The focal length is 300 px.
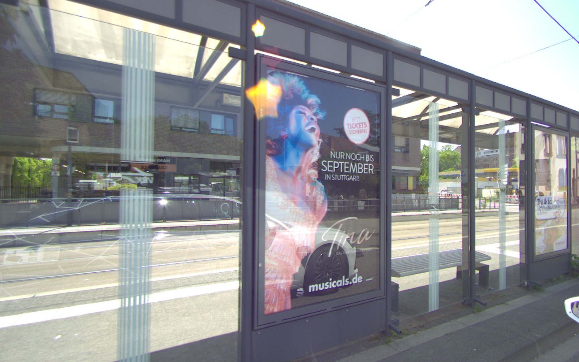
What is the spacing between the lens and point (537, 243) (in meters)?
4.29

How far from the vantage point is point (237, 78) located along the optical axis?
2.03 metres

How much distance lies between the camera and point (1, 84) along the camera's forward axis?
1688cm

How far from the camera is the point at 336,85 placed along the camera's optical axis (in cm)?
243

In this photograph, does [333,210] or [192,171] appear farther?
[192,171]

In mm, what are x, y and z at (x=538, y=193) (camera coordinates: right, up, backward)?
(3585, -147, -4309)

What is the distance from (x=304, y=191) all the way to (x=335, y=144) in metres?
0.49

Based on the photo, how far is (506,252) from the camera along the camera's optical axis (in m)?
6.13

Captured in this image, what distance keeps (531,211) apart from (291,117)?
13.2 ft

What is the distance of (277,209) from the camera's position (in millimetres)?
2166

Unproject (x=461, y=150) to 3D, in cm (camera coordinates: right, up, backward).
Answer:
(200, 37, -350)

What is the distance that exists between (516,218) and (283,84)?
3.91 meters

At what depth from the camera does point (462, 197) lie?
11.4 feet

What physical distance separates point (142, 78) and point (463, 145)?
3.37 m

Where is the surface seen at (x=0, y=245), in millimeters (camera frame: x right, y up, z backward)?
(-7775, -1602, -7913)

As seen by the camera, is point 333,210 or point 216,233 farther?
point 216,233

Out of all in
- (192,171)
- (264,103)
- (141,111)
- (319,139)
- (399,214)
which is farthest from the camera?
(192,171)

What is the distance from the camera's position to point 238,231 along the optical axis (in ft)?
35.6

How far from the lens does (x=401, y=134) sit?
18.0 ft

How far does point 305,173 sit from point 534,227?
157 inches

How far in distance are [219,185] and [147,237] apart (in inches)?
628

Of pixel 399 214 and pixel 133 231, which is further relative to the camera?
pixel 399 214

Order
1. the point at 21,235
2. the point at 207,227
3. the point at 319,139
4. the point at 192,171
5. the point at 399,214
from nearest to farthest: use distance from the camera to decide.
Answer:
the point at 319,139 → the point at 21,235 → the point at 207,227 → the point at 399,214 → the point at 192,171
